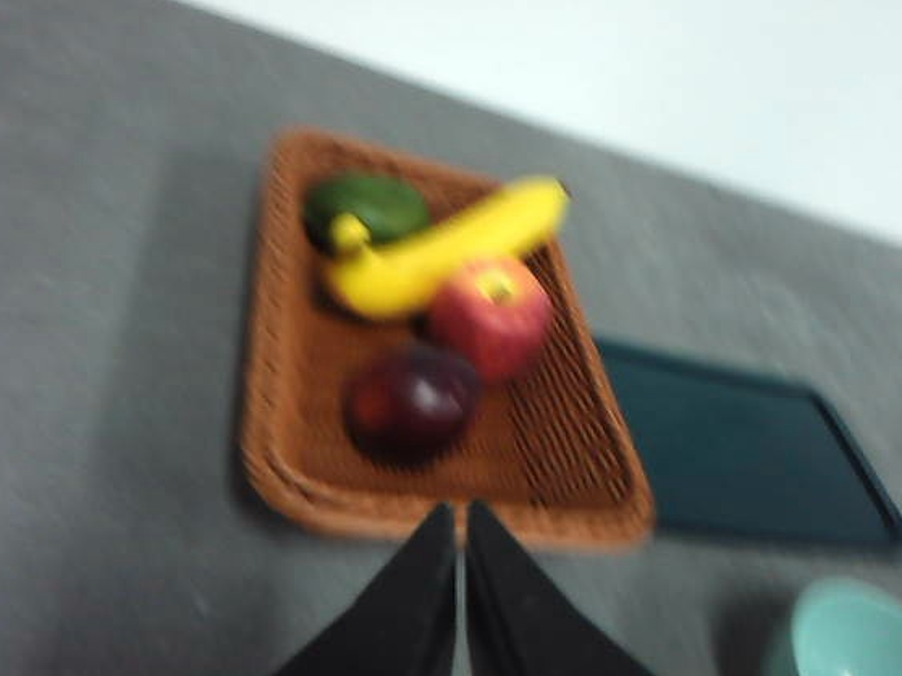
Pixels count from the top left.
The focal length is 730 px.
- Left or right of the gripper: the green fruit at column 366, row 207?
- left
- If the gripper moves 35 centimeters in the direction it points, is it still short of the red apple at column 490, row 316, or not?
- no
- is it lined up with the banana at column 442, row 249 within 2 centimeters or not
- no
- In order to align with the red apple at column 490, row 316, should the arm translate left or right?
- right
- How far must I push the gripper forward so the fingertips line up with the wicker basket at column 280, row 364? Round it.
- approx. 19 centimeters
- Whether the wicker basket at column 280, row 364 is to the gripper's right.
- no
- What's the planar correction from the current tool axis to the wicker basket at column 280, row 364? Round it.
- left by 8 centimeters, down by 5 centimeters
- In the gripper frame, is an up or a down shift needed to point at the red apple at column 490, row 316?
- down
